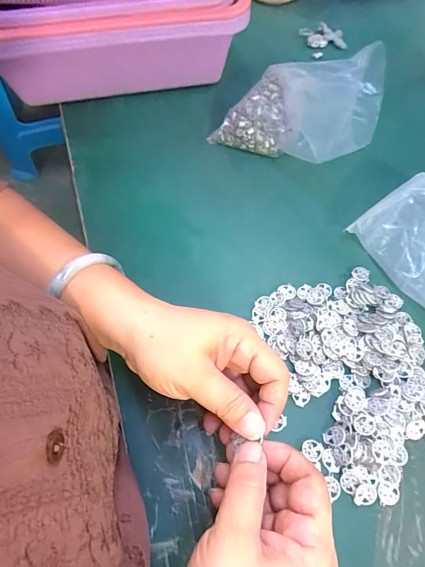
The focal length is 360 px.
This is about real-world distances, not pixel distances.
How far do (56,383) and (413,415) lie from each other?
253 millimetres

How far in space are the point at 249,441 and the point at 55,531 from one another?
0.355 ft

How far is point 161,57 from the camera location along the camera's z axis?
0.420 metres

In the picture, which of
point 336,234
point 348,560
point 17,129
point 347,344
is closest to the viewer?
point 348,560

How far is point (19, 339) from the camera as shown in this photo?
169mm

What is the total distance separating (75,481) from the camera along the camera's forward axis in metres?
0.160

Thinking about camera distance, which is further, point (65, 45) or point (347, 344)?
point (65, 45)

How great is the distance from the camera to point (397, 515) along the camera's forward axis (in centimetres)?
23.8

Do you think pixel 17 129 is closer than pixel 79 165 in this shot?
No

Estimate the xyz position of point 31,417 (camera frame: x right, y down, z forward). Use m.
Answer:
(-0.077, 0.058, 0.154)

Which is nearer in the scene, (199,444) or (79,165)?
(199,444)

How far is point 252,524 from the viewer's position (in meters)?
0.168

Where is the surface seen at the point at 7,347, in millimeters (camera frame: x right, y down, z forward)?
(-91, 30, 163)

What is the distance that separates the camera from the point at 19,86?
0.421 meters

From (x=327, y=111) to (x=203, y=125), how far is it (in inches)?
5.81

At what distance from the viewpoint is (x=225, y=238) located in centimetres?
36.3

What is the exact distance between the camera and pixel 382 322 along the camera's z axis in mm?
304

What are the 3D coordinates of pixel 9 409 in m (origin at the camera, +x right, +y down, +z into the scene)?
(-0.084, 0.053, 0.150)

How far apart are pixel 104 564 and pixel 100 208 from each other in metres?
0.307

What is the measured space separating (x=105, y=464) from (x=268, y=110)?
1.234 ft

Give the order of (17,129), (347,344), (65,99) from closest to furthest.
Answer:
(347,344) → (65,99) → (17,129)

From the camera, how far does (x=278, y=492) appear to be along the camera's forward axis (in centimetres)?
20.5

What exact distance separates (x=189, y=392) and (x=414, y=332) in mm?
213
